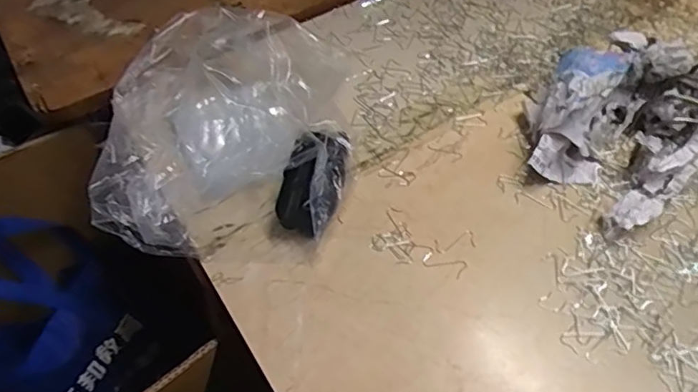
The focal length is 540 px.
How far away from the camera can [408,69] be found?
2.013ft

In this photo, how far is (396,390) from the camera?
379 millimetres

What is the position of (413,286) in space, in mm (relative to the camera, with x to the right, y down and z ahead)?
(52, 73, 434)

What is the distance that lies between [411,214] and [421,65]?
0.215m

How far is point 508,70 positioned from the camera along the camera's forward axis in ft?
1.974

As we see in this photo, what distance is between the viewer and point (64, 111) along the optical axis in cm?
60.2

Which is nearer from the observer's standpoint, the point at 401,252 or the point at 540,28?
the point at 401,252

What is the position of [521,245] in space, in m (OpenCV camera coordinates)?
(0.145, 0.041, 0.448)

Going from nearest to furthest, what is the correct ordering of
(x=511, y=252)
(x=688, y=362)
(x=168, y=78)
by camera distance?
(x=688, y=362) < (x=511, y=252) < (x=168, y=78)

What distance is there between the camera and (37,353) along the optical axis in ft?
2.085

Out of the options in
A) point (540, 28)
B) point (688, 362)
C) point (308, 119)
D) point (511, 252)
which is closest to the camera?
point (688, 362)

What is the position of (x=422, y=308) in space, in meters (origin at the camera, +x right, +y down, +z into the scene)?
(0.058, 0.089, 0.420)

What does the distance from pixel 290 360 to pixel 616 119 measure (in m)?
0.375

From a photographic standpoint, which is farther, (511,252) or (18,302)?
(18,302)

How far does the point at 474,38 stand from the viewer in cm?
63.8

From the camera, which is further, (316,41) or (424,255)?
(316,41)

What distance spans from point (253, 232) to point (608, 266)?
300 millimetres

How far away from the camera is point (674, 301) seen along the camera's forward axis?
40.4 centimetres

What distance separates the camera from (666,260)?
42.7 cm

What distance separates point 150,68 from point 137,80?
0.056 ft

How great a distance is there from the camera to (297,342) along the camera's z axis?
408 mm

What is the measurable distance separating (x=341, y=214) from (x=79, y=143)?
34.7 cm

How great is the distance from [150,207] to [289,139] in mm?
138
